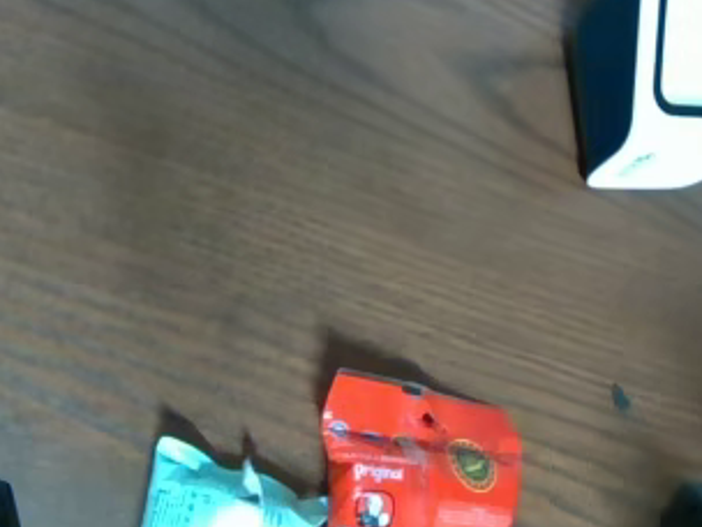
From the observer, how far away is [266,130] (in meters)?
0.391

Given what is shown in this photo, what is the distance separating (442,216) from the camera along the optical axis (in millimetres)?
418

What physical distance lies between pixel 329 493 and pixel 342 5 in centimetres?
26.2

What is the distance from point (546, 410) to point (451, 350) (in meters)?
0.066

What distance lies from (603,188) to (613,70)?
2.96 inches

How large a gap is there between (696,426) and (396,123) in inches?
9.99

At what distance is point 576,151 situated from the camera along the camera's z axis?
1.505 feet

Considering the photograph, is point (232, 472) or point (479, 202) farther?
point (479, 202)

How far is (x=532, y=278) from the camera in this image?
431 mm

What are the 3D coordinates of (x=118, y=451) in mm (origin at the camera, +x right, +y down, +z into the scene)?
(-105, 85, 336)

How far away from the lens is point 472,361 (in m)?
0.407

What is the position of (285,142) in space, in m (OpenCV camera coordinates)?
(-0.035, -0.064, 0.393)

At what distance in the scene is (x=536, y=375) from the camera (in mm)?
419

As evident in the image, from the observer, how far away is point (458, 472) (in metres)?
0.355

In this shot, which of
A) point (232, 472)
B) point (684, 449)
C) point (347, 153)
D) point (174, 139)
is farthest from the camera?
point (684, 449)

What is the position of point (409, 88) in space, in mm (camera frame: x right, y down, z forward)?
(33, -99, 426)

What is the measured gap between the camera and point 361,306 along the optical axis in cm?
39.1

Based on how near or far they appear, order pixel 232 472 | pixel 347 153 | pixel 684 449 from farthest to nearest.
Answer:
pixel 684 449 → pixel 347 153 → pixel 232 472

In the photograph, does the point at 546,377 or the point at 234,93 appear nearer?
the point at 234,93

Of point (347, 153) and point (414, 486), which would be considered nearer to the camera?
point (414, 486)

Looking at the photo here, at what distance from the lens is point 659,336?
45.4cm

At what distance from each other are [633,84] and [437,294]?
0.152m

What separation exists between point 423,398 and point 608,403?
0.127 meters
